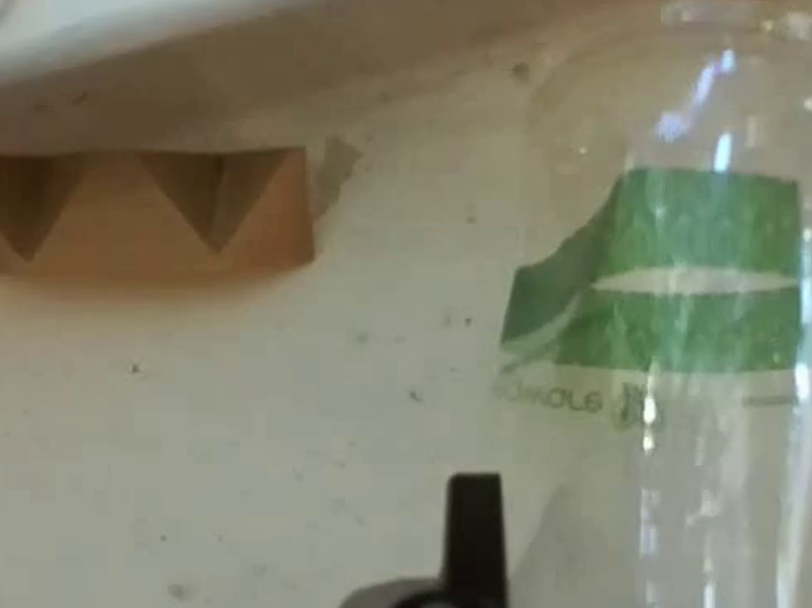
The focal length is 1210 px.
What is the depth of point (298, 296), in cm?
23.5
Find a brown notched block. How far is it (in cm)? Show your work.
Pixel: (122, 212)
Edges: (117, 151), (118, 278)
Apparent size = sqrt((118 - 117)^2 + (278 - 151)^2) = 127 px
True size: about 2.2 cm
Distance from the camera = focal length * true size / apparent size = 1210 * 2.2 / 127 = 21.0 cm
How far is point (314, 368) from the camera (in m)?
0.238
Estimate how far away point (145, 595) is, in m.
0.241
